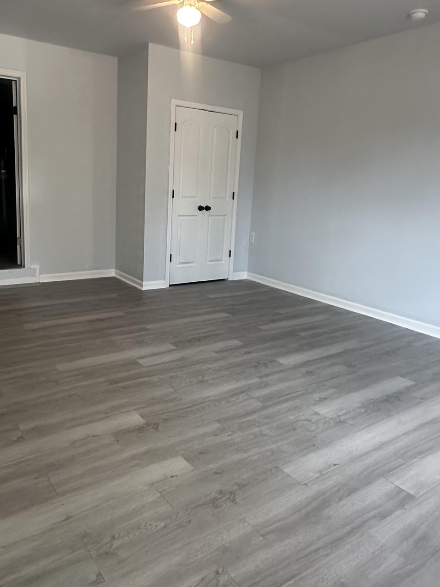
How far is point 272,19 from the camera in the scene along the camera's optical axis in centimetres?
373

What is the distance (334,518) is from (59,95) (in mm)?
4869

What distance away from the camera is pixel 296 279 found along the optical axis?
5.43 metres

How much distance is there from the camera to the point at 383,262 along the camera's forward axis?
453 cm

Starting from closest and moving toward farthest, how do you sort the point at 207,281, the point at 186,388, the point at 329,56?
1. the point at 186,388
2. the point at 329,56
3. the point at 207,281

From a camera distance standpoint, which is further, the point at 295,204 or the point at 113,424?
the point at 295,204

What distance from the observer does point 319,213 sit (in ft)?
16.6

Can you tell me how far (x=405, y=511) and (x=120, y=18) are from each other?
412cm

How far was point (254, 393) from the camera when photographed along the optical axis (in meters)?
2.81

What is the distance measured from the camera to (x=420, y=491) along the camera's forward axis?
82.6 inches

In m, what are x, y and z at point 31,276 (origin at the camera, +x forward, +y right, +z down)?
(5.03, -2.28, -0.21)

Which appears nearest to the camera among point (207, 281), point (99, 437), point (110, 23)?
point (99, 437)

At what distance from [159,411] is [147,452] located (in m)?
0.38

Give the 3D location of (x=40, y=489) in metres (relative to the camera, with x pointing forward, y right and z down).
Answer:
(1.83, -0.77, 0.82)

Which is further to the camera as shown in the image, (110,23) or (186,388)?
(110,23)

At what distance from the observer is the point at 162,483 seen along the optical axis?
1.94 metres

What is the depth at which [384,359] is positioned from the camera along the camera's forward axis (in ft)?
11.7

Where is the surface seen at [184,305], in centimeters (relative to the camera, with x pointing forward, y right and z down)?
(456, -39, 12)

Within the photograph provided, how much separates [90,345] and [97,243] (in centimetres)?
245

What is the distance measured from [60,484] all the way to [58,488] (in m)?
0.02

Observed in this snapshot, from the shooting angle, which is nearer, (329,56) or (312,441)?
(312,441)

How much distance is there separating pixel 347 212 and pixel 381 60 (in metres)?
1.49

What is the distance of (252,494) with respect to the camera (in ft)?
6.37
